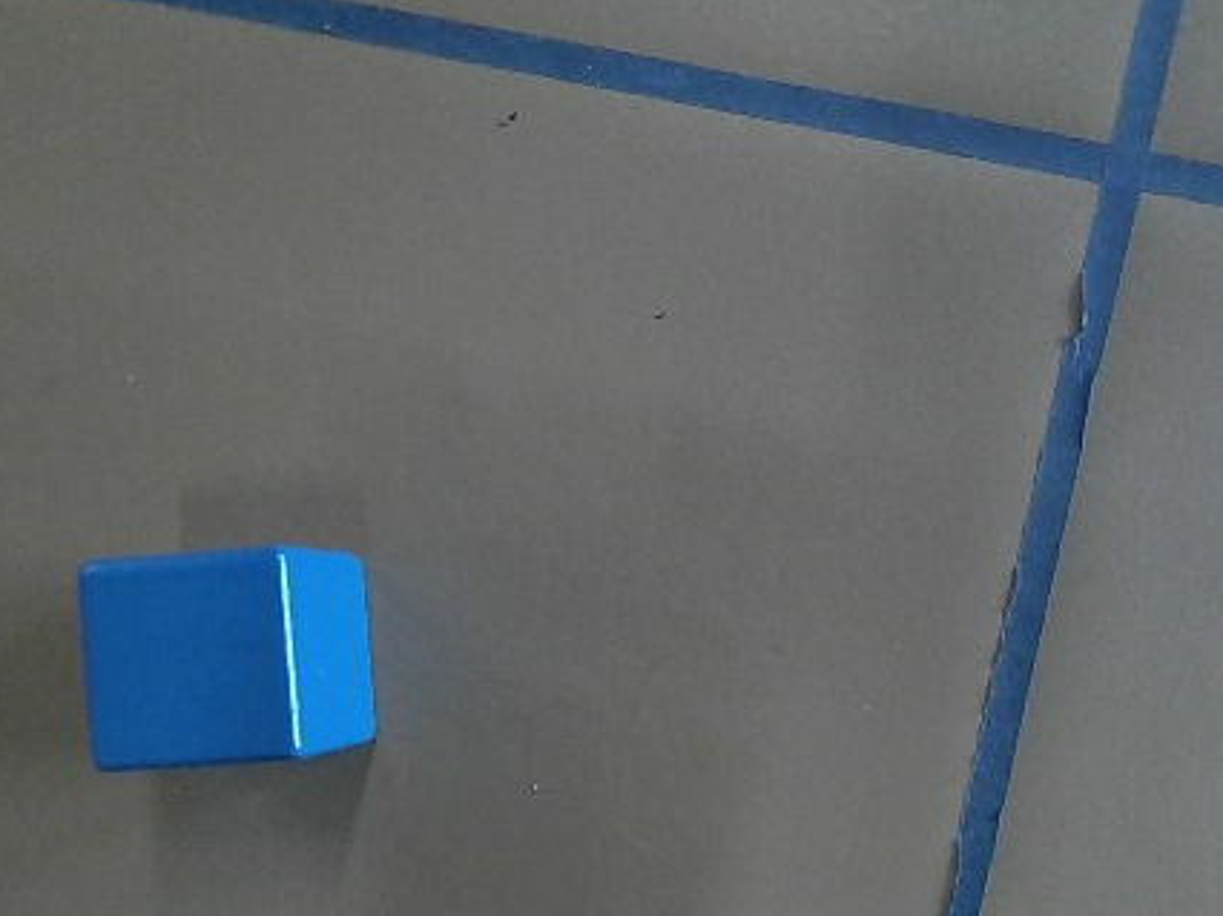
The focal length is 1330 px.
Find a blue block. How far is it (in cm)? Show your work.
Location: (225, 656)
Edges: (87, 666), (367, 645)
Size in the image = √((367 − 87)² + (666 − 645)²) = 281 px
True size ≈ 6.4 cm
Depth = focal length × true size / size in the image = 1330 × 6.4 / 281 = 30.3 cm
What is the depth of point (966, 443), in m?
0.34
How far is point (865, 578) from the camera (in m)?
0.34
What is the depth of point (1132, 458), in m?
0.34
